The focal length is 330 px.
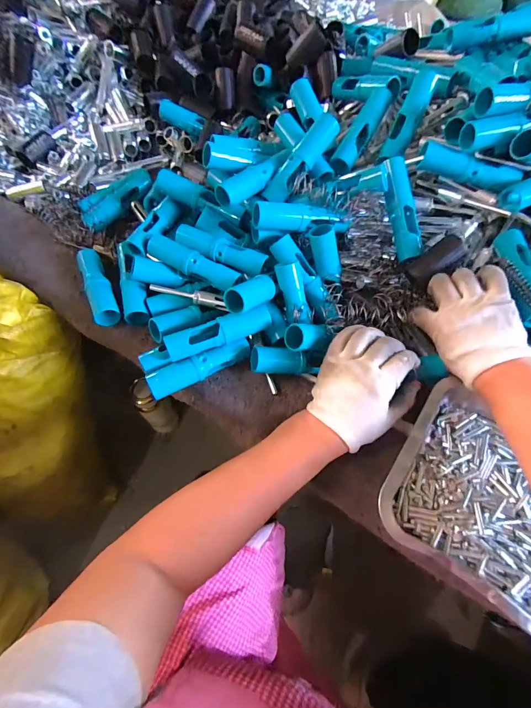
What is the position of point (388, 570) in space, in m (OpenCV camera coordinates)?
(0.284, 0.500, 0.770)

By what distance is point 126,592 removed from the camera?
0.260 metres

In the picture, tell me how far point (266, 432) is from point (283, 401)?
0.129 ft

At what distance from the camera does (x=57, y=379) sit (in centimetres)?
54.1

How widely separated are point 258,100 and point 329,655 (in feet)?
3.720

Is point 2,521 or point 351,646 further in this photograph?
point 351,646

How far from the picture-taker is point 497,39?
47.5 cm

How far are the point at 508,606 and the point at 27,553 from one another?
80.8 centimetres

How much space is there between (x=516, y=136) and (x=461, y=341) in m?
0.242

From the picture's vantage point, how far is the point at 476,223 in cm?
41.8

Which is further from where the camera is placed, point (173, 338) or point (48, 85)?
point (48, 85)

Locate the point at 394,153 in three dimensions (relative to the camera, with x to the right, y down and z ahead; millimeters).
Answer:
(163, -254, 421)

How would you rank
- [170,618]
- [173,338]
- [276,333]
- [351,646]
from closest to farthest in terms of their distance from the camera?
1. [170,618]
2. [173,338]
3. [276,333]
4. [351,646]

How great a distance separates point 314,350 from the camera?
0.380 metres

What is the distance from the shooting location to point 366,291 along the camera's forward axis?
0.416 m

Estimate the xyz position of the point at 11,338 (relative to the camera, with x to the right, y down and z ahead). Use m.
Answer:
(-0.339, -0.020, 0.444)

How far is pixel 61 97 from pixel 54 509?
0.841 meters

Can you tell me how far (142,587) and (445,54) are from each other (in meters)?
0.755

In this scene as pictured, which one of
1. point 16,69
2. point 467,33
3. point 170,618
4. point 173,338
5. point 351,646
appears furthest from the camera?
point 351,646

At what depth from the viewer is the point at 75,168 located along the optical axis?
55.8 cm

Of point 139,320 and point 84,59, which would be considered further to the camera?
point 84,59

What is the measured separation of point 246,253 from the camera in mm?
398

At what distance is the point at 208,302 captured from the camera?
0.407m
